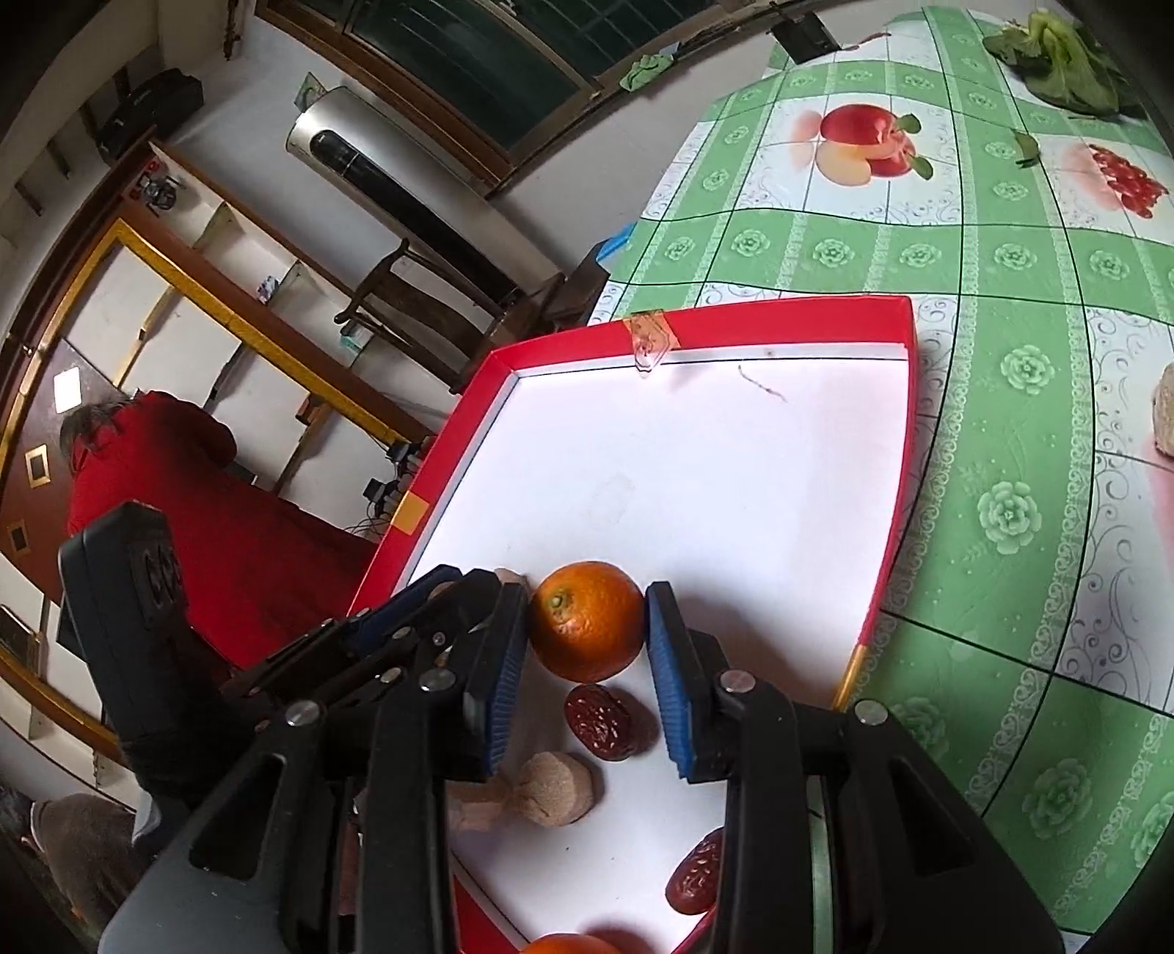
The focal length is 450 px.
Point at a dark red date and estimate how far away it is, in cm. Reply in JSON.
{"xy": [601, 723], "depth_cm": 11.9}
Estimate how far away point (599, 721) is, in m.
0.120
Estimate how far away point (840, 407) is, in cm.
13.9
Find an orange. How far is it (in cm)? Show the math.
Location: (585, 610)
Edges: (587, 561), (587, 682)
Size in pixels = 682 - 561 = 121 px
Actual size ≈ 3.1 cm
Distance = focal length * actual size / size in pixels = 450 * 3.1 / 121 = 11.5 cm
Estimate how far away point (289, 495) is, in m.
1.636
